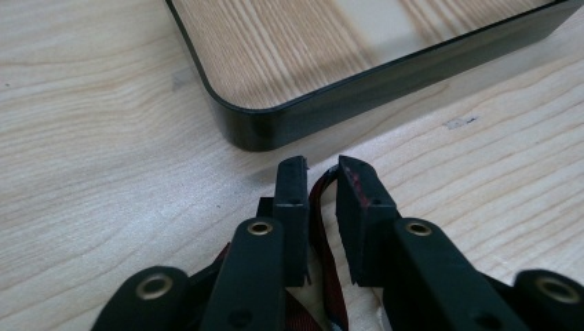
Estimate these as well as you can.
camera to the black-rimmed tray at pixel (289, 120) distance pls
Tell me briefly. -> Maybe 0.108 metres.
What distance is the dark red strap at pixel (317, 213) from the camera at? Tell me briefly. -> 0.095 metres.
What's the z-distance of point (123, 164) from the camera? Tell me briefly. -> Roughly 0.118 metres.
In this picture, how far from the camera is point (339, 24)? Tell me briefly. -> 0.145 metres, roughly.
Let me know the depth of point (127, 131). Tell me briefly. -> Its depth is about 0.123 metres.
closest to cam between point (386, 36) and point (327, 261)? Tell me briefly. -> The closer one is point (327, 261).
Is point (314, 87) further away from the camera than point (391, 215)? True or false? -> True.
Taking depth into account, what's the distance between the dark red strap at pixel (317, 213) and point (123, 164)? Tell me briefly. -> I get 0.080 metres.
